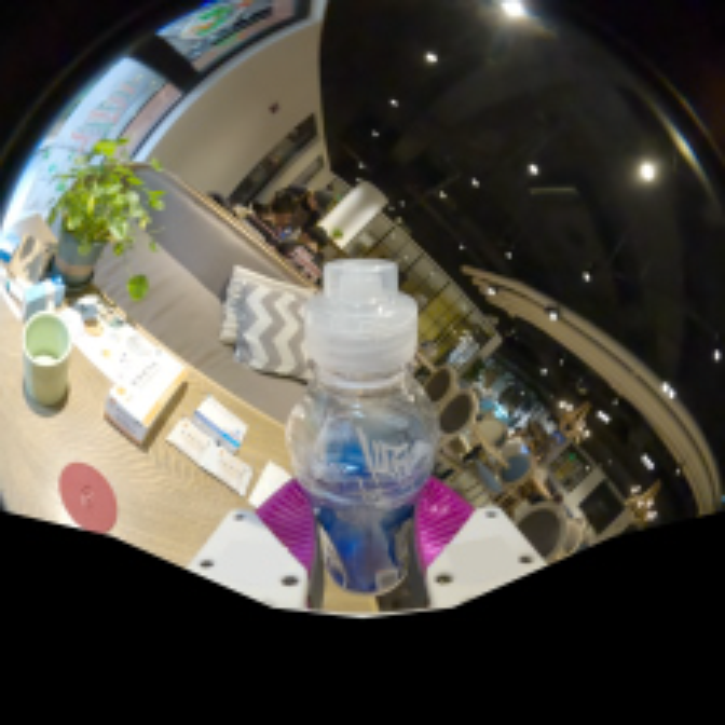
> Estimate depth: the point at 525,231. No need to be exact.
From the lens, the point at 525,231 is about 292 centimetres away.
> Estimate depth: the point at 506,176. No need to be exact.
From the lens, the point at 506,176 is about 231 centimetres away.
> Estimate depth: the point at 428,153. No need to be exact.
From the lens, the point at 428,153 is about 302 centimetres away.
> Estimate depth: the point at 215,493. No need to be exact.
From the lens, the point at 215,493 is about 34 centimetres away.
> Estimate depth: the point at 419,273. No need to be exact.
From the lens, the point at 419,273 is about 598 centimetres away.
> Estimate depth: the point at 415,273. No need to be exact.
From the lens, the point at 415,273 is about 597 centimetres away.
